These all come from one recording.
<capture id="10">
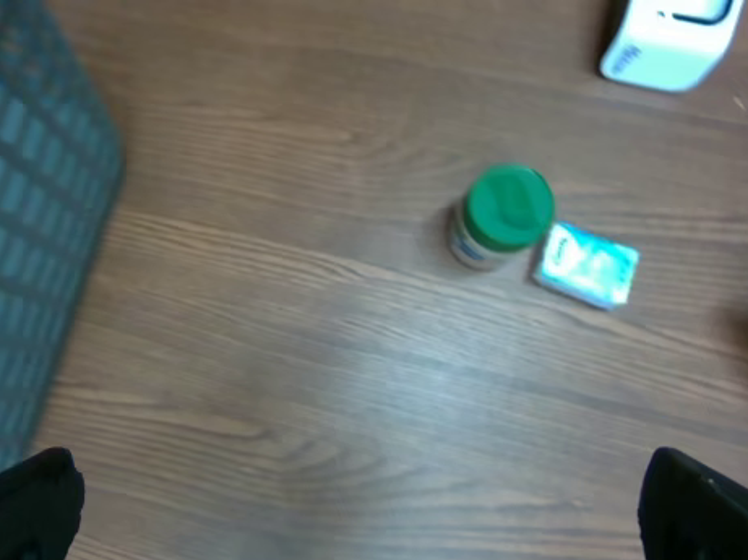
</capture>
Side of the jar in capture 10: right.
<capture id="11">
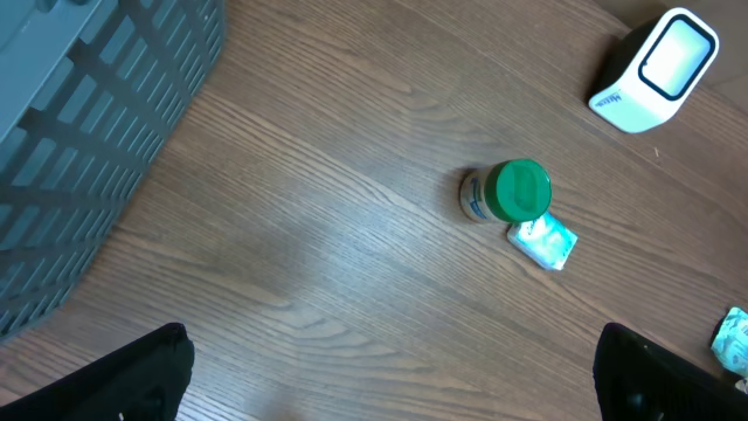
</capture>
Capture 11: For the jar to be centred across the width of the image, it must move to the left.
